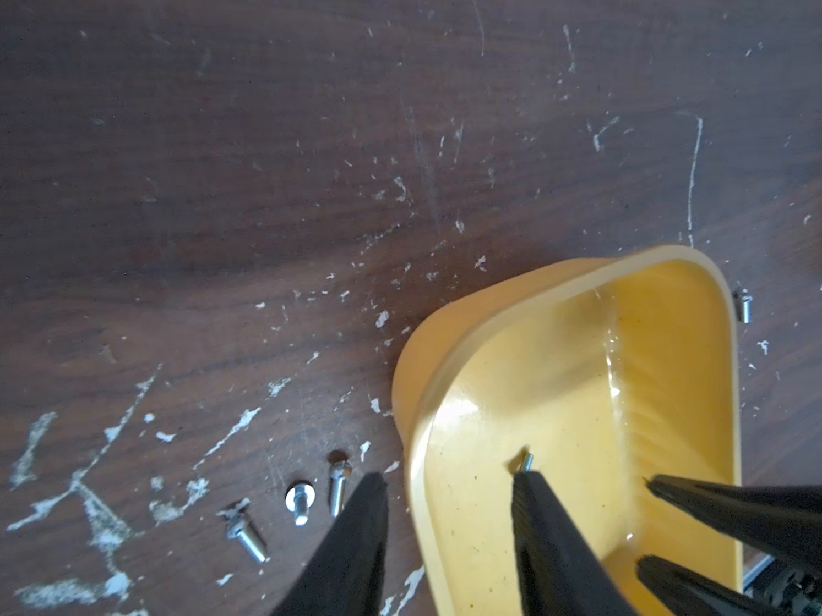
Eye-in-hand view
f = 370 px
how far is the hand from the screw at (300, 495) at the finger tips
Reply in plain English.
Straight-line range from the fingertips to the screw at (300, 495): 4.0 in.
